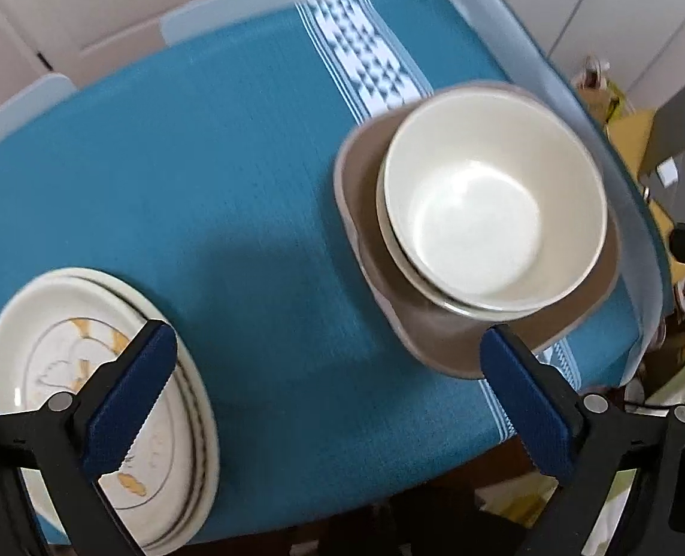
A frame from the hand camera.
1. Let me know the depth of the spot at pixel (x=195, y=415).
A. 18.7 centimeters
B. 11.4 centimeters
A
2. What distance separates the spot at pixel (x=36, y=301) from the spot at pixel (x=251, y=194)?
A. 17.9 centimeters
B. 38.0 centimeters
A
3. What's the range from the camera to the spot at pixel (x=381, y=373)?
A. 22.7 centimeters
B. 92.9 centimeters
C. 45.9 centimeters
A
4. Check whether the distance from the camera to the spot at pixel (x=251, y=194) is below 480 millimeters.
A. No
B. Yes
B
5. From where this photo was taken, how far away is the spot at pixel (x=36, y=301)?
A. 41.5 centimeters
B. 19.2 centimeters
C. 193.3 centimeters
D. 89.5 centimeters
B
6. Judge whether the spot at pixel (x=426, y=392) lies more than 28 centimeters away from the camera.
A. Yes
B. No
B
